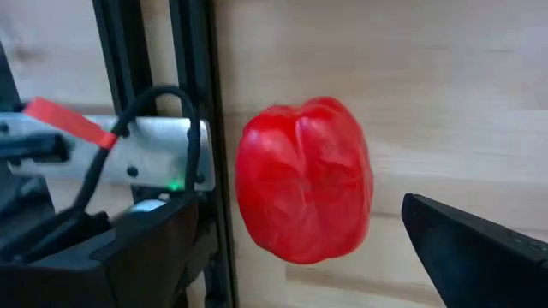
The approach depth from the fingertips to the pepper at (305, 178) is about 0.9in.
